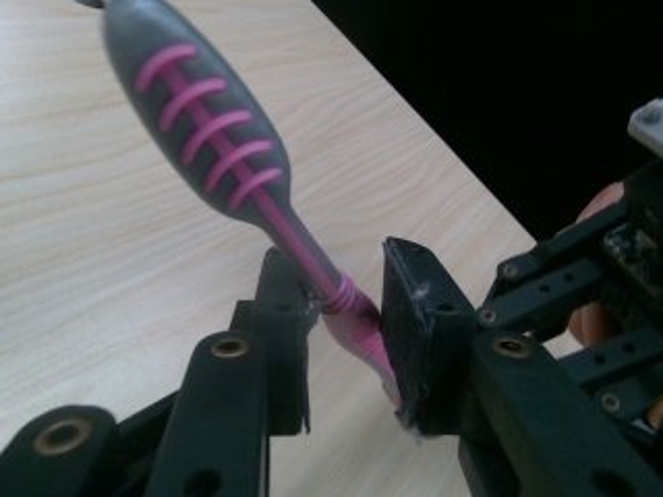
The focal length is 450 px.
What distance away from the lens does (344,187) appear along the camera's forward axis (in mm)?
350

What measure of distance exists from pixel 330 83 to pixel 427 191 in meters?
0.136

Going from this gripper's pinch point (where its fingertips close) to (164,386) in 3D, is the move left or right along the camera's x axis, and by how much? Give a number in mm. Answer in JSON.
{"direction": "left", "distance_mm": 79}

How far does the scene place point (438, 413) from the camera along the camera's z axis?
3.25 inches

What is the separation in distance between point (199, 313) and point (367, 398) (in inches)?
4.16

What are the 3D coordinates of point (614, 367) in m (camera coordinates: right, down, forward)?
(0.092, 0.039, 0.152)

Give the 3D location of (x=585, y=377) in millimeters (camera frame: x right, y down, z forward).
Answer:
(83, 43, 153)

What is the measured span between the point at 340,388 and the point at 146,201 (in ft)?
0.494

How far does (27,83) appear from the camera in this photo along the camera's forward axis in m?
0.244

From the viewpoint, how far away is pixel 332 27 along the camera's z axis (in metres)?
0.491

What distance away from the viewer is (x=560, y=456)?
0.171ft

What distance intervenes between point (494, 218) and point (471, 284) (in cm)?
11.1

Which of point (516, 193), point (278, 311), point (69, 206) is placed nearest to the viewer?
point (278, 311)

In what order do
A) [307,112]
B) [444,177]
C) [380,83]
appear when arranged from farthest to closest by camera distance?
[380,83], [444,177], [307,112]

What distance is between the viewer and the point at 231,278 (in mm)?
249

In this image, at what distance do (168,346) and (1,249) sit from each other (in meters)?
0.087

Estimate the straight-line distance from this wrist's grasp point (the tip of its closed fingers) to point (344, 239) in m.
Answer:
0.205

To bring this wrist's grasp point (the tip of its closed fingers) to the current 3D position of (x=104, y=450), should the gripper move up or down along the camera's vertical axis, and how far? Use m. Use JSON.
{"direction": "down", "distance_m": 0.018}

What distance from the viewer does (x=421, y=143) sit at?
454 millimetres

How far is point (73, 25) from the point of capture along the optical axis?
28.7 cm

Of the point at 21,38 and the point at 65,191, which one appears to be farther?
the point at 21,38

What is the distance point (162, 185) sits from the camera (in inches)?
10.11

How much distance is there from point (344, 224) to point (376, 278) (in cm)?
4.5

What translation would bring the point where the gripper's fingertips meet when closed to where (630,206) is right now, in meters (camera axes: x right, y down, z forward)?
(0.100, -0.021, 0.048)

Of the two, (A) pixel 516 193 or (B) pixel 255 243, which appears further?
(A) pixel 516 193

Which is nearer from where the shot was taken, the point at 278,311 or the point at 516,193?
the point at 278,311

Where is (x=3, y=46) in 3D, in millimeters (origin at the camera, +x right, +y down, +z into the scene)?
(-192, -119, 248)
